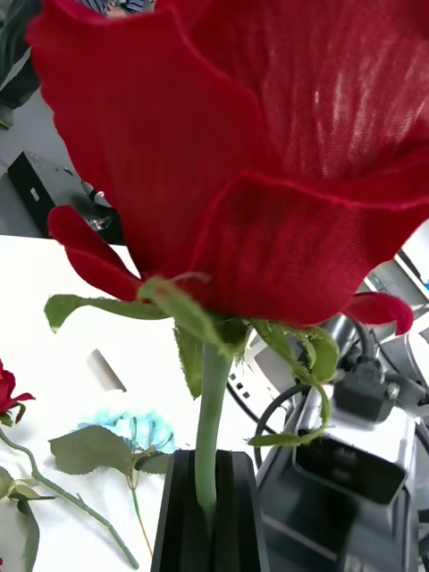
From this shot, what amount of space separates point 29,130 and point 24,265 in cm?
270.7

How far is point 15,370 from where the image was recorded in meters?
0.45

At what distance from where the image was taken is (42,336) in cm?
52.0

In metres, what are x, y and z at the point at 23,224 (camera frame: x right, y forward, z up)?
(-1.073, 1.980, 0.350)

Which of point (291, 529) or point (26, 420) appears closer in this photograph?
point (291, 529)

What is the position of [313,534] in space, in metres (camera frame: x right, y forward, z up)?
(0.044, 0.151, -0.108)

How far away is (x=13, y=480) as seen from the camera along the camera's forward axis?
1.187ft

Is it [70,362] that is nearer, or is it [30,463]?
[30,463]

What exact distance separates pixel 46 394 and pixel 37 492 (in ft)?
0.40

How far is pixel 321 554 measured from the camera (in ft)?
0.47

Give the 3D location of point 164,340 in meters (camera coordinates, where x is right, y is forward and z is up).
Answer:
(-0.110, 0.793, -0.124)

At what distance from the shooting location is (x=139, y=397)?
0.56m

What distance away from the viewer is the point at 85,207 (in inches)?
88.09

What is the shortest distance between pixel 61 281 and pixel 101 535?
1.336 ft

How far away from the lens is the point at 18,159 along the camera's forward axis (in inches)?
82.04

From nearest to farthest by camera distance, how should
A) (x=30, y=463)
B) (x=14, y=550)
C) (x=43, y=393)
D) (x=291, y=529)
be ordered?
(x=291, y=529) < (x=14, y=550) < (x=30, y=463) < (x=43, y=393)

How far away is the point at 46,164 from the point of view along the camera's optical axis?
2.19 m

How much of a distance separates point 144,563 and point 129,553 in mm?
29

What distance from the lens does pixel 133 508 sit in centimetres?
45.8

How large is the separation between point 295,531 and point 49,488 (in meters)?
0.34

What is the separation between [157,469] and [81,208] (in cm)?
199.2

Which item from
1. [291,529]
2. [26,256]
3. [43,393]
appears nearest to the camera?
[291,529]

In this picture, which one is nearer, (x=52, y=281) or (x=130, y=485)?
(x=130, y=485)
